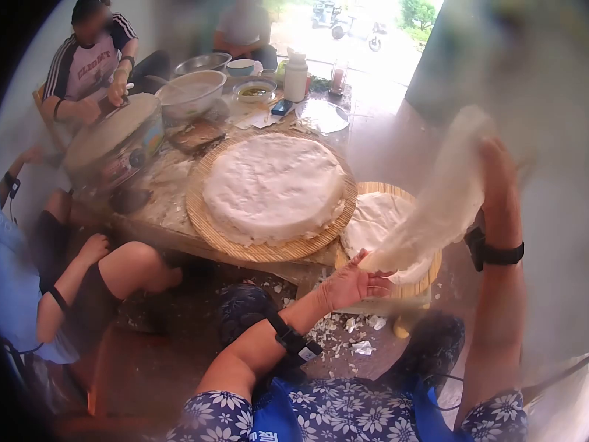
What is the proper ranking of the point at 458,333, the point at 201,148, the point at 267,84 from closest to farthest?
1. the point at 458,333
2. the point at 201,148
3. the point at 267,84

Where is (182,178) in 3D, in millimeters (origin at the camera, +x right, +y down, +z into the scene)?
(-307, -112, 553)

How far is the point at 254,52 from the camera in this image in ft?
4.200

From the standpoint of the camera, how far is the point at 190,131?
2.118 feet

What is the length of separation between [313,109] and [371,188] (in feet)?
1.238

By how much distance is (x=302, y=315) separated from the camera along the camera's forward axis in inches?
14.23

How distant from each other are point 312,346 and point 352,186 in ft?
1.287

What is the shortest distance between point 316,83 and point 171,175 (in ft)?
2.325

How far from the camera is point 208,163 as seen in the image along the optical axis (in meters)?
0.577

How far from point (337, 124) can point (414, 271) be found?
0.561 meters

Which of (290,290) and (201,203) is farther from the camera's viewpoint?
(290,290)

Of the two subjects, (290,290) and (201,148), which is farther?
(290,290)

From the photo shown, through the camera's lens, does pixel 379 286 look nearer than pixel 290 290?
Yes

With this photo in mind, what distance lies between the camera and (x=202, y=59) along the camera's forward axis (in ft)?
2.741

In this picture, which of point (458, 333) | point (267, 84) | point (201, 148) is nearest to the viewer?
point (458, 333)

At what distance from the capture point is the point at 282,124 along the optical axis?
0.702 meters

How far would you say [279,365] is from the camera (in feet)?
1.617

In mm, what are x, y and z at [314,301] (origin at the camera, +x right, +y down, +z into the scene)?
(32, 140, 375)

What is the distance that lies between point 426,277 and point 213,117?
0.915 metres

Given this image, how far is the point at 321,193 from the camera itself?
20.22 inches

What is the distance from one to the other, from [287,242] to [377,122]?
1588 millimetres

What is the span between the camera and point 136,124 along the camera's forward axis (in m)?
0.457

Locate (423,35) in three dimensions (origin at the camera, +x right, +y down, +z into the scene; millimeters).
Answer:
(5039, -7928, 5825)
